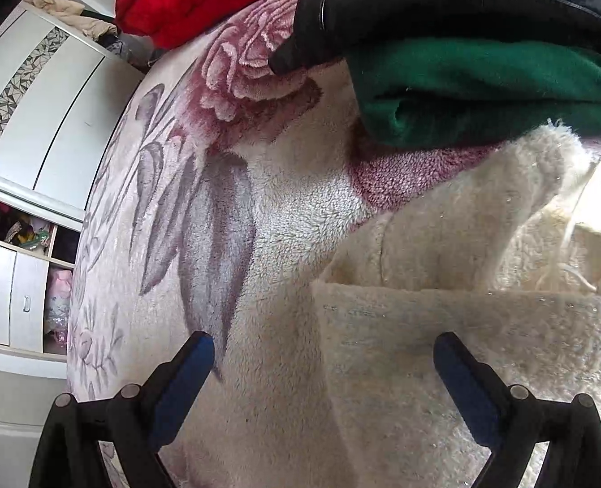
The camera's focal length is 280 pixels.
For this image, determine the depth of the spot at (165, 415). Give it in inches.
Somewhere near 2.5 inches.
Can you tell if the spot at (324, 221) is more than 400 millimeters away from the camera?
no
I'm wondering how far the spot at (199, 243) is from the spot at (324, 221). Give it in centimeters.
roughly 13.2 centimeters
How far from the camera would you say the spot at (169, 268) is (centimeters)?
Its depth is about 27.0 centimeters.
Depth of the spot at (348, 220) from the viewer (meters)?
The camera is 0.173 meters from the spot at (348, 220).
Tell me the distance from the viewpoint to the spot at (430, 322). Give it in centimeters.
It's 10.9 centimeters away.
